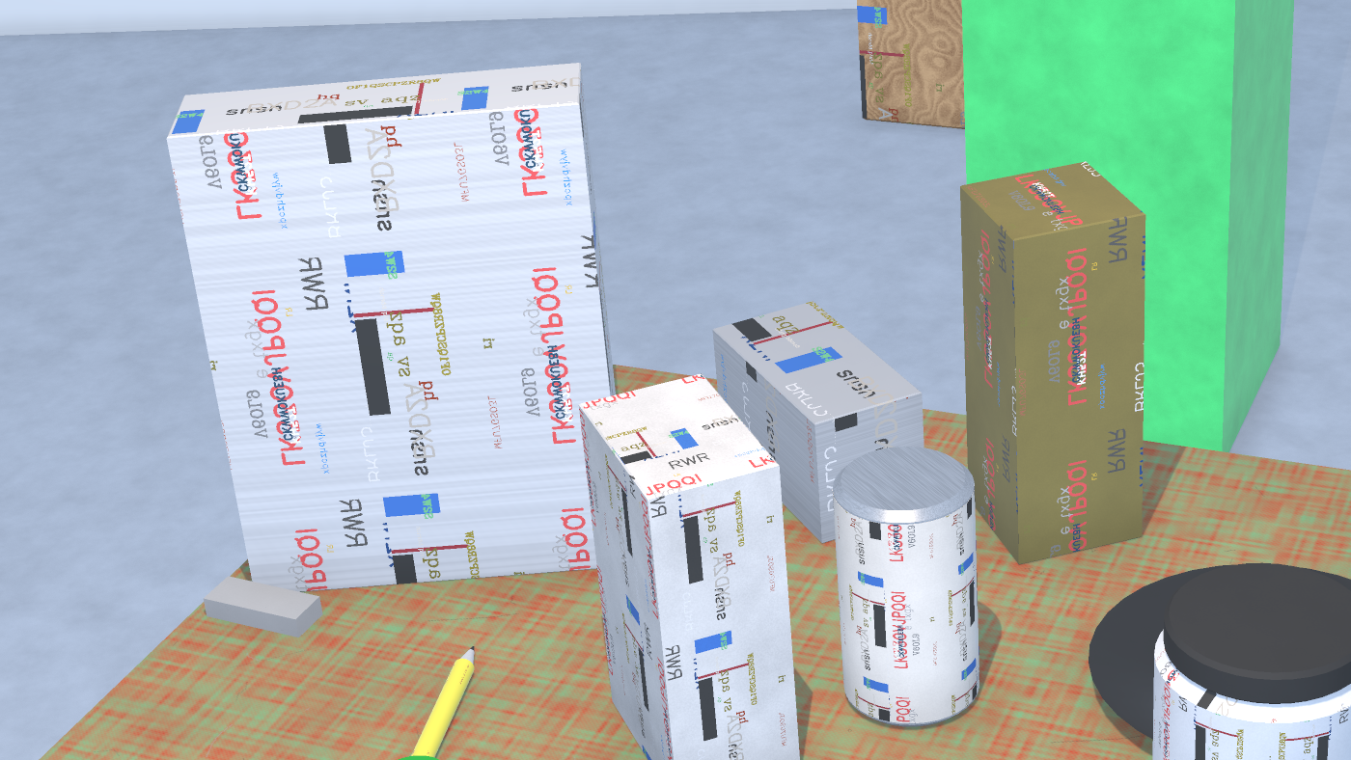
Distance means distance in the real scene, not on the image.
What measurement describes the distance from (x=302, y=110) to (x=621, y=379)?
0.357m

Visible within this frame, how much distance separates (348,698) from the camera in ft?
4.071

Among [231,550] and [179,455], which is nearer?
[231,550]

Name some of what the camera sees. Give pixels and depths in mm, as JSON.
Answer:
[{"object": "box", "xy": [400, 320], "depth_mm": 1254}]

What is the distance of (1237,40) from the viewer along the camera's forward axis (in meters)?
2.434

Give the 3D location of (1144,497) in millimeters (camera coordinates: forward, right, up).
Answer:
(1347, 256, -64)

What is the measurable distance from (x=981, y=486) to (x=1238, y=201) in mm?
1305

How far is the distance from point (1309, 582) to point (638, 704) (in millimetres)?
329

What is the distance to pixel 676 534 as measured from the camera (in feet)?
3.522

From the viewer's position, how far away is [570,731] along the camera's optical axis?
120.2 cm

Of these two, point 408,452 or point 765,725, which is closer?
point 765,725

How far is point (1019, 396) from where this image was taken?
1.250 meters

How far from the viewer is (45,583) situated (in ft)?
8.687

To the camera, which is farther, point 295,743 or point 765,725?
point 295,743

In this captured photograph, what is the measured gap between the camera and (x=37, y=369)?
309.2 centimetres

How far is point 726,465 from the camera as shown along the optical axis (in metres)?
1.079

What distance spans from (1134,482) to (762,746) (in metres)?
0.277

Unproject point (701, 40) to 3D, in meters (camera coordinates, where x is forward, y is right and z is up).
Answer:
(3.915, 0.041, 0.538)
